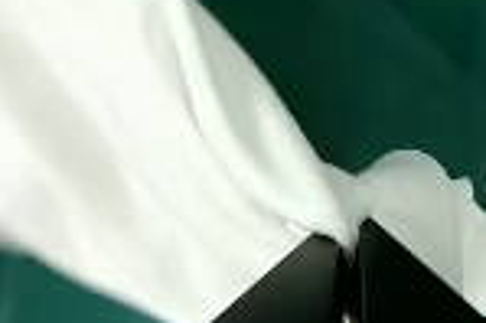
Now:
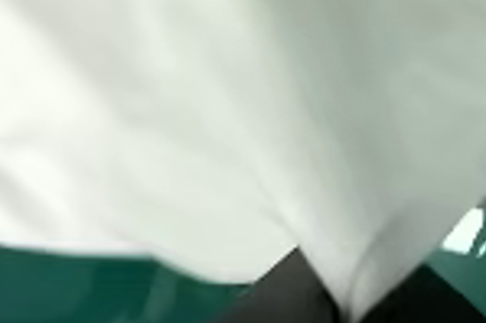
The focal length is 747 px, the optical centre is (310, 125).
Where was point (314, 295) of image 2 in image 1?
on the gripper
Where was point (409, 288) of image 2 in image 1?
on the gripper
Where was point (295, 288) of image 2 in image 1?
on the gripper
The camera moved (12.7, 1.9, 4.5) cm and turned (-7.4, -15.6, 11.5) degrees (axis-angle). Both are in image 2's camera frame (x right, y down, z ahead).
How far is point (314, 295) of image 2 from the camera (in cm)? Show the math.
In image 1: it moves with the camera, so can't triangulate
Depth ≈ 12.3 cm
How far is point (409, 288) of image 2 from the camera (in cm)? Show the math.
In image 1: it moves with the camera, so can't triangulate
Depth ≈ 12.5 cm
